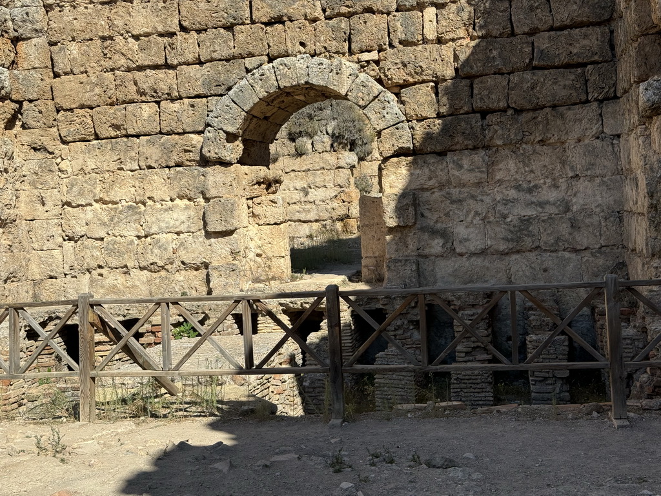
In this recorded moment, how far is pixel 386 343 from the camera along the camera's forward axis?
9.41m

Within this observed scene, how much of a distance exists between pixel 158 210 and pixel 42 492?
204 inches

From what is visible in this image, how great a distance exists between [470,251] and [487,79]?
201cm

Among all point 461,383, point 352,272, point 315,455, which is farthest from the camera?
point 352,272

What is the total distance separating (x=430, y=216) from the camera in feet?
27.7

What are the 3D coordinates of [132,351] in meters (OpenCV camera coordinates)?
(-1.77, 0.92, 6.32)

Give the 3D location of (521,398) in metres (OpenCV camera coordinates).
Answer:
(2.18, 1.71, 8.04)

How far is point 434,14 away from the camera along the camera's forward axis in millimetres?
8289

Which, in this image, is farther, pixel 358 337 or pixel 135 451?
pixel 358 337

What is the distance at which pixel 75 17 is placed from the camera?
9.01m

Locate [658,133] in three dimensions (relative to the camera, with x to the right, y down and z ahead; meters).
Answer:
(2.95, -1.03, 6.36)

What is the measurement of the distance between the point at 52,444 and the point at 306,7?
576cm

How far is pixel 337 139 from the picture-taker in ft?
55.7

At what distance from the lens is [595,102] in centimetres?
796

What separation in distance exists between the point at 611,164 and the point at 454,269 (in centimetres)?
213

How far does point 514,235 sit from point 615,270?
3.89ft

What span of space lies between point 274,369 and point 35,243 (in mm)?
5065

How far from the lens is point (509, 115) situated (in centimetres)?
815

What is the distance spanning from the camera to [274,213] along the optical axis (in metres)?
9.70

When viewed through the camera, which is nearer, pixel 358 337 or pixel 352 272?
pixel 358 337

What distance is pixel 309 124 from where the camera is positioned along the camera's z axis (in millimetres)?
16906

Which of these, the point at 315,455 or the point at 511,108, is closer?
the point at 315,455

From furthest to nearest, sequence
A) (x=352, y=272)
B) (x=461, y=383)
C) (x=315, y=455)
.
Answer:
(x=352, y=272) → (x=461, y=383) → (x=315, y=455)
